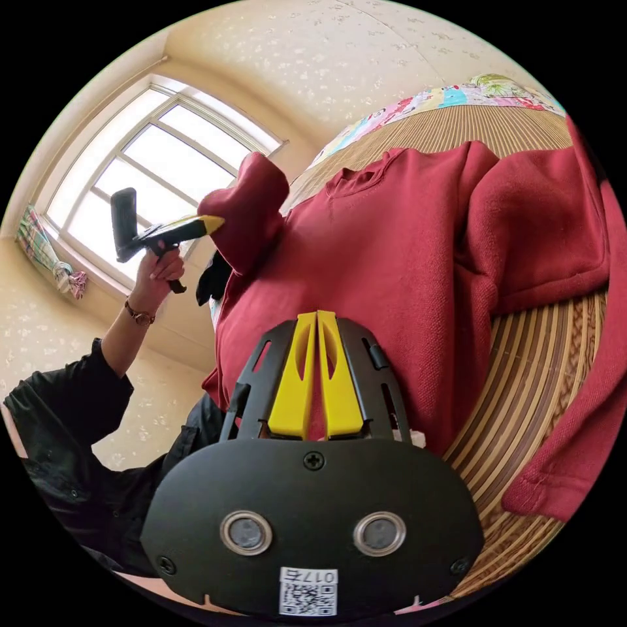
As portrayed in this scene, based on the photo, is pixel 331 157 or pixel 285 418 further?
pixel 331 157

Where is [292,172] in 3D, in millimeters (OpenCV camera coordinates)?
(-217, -1497, 1496)

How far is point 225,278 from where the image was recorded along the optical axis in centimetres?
66.7

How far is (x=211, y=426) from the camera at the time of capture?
1.225 feet

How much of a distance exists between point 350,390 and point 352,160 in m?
0.65

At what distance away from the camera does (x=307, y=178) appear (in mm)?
763

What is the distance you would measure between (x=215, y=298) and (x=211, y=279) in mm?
98

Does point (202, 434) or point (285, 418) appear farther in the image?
point (202, 434)

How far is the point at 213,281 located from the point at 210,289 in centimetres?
3.6

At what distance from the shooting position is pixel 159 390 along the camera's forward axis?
996mm

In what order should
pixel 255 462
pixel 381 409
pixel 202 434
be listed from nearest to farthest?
pixel 255 462 → pixel 381 409 → pixel 202 434

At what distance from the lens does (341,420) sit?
0.06 meters

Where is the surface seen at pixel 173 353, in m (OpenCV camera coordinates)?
(-1.360, 0.326, 1.436)

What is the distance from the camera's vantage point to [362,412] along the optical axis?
63 millimetres

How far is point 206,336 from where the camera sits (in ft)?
5.17

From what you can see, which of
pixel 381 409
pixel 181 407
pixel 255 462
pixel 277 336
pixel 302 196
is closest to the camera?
pixel 255 462

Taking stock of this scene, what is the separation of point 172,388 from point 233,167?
214.2 cm

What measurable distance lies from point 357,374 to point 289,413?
0.112 ft

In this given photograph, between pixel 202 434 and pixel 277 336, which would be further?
pixel 202 434

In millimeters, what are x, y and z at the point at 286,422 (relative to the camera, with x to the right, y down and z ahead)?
(-10, 38, 60)

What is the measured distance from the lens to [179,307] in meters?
1.36

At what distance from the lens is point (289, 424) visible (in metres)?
0.06

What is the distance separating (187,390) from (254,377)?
166.7 cm
